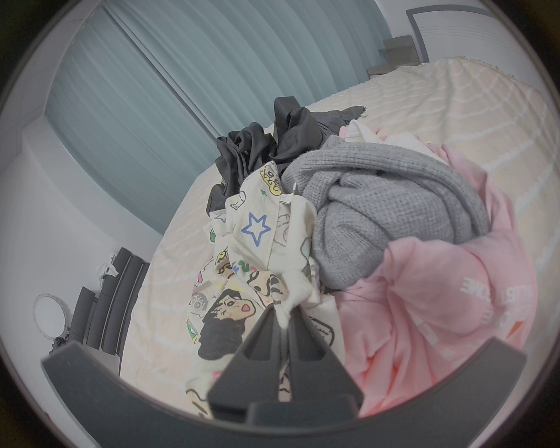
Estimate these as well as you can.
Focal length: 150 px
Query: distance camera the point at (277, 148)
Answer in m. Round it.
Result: Roughly 0.23 m
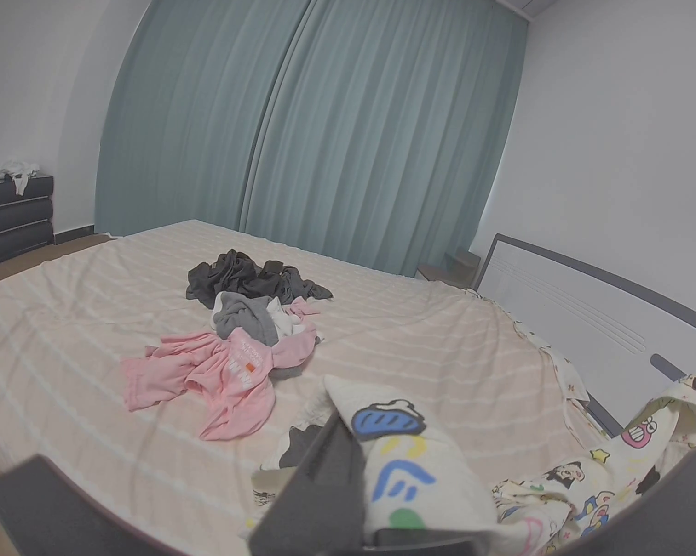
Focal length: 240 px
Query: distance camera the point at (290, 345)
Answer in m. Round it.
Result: Roughly 0.49 m
